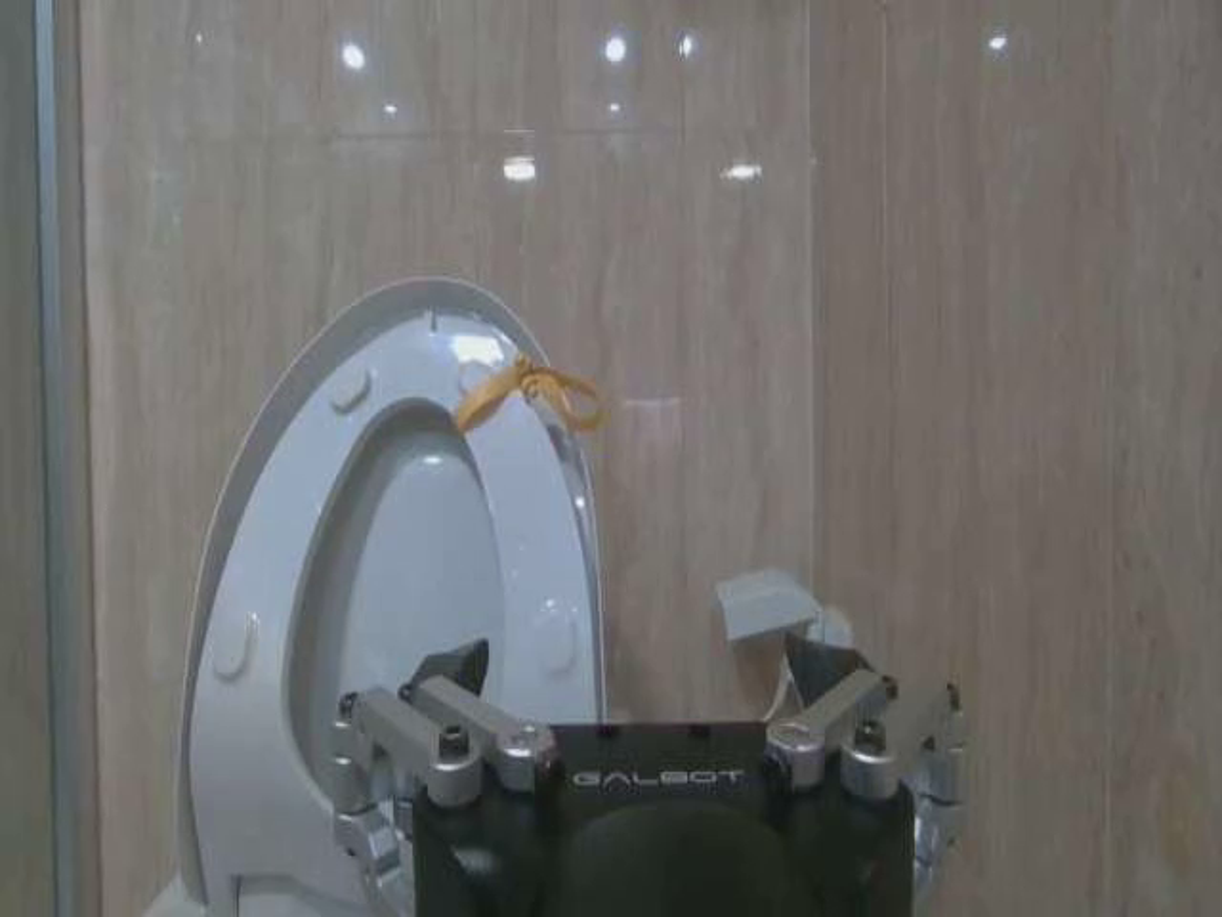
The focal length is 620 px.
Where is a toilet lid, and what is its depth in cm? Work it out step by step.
Pixel: (379, 539)
Opposite edges: (197, 589), (596, 589)
Size in pixels = 596 - 197 = 399 px
Actual size ≈ 38.7 cm
Distance from the camera = focal length * actual size / size in pixels = 620 * 38.7 / 399 = 60.1 cm
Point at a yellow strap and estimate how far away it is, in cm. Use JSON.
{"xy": [524, 377], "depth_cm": 61.8}
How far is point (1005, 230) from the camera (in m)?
0.448
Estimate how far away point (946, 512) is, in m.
0.529
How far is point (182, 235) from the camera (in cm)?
90.8
